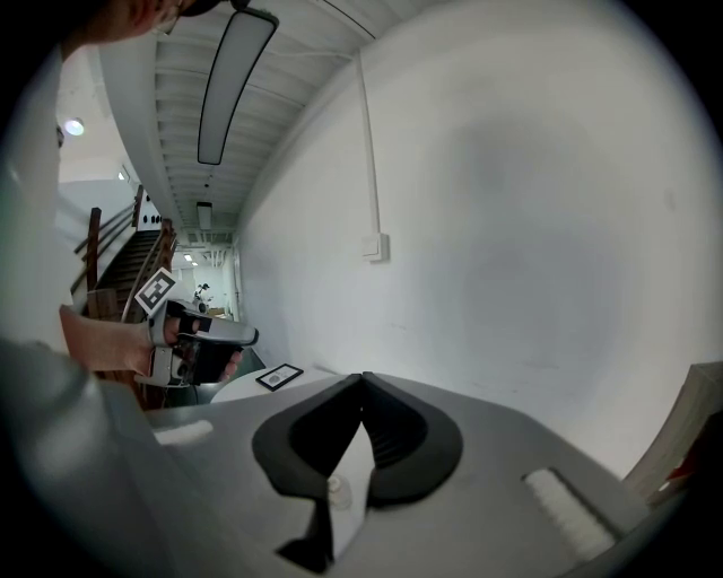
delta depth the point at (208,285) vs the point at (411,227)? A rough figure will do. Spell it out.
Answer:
three hundred seventy-six centimetres
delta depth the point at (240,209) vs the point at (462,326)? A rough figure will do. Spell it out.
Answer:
two hundred thirty-one centimetres
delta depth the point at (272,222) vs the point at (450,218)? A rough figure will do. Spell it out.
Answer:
ninety-one centimetres
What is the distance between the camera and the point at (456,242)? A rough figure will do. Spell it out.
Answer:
forty centimetres
